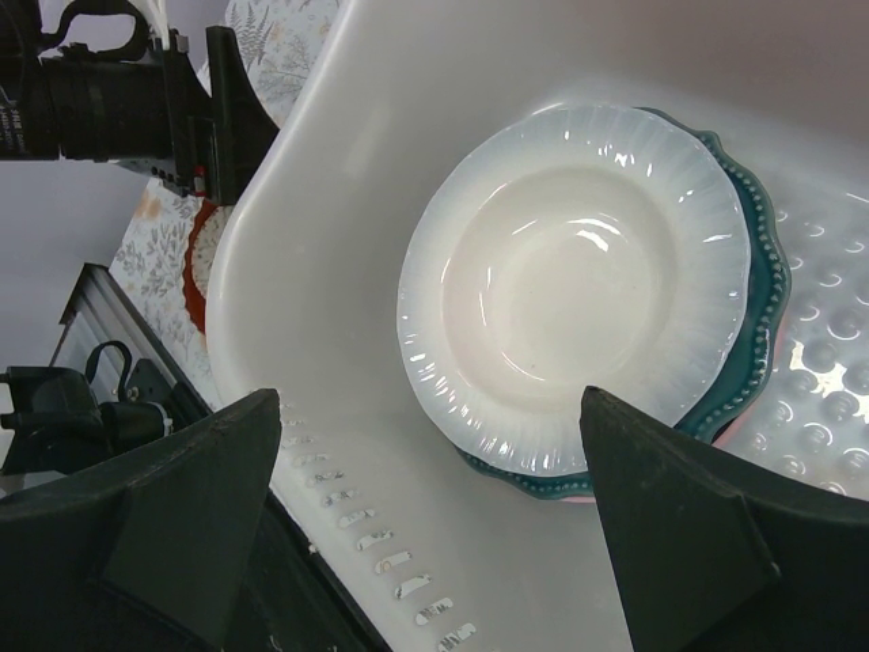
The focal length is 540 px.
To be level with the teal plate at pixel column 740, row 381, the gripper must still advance 46 millimeters.
